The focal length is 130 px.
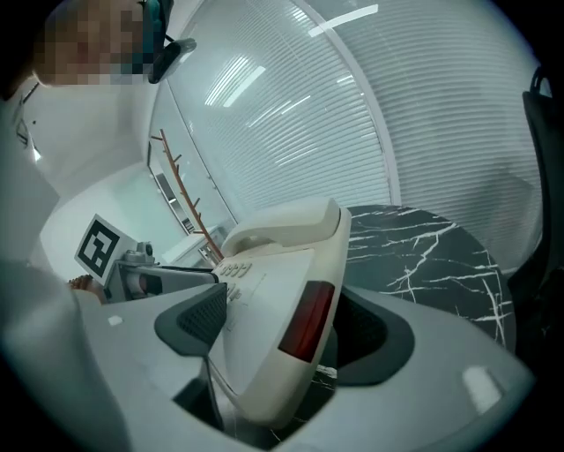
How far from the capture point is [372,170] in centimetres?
44.7

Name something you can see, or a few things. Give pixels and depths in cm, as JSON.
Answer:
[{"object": "telephone", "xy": [263, 290], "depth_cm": 8.0}]

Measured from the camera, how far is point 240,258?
0.395 feet

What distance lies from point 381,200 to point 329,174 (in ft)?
0.814

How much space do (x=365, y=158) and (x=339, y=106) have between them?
22.2cm

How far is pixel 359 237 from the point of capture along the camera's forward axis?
0.366m

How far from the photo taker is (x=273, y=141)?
581 millimetres

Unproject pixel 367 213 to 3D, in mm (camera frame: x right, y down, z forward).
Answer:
(313, -35, 439)

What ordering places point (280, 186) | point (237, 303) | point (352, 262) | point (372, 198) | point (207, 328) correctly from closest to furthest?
point (207, 328), point (237, 303), point (352, 262), point (372, 198), point (280, 186)

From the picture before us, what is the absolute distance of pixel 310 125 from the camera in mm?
470

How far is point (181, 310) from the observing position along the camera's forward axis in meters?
0.045

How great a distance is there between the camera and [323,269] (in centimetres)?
6.7

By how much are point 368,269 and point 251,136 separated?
74.8 cm

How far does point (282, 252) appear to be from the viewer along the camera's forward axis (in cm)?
9.7

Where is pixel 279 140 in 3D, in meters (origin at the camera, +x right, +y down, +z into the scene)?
(-0.009, -0.384, 0.566)

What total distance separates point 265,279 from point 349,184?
56.7 centimetres

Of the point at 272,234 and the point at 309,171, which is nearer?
the point at 272,234

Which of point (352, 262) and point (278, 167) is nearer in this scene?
point (352, 262)
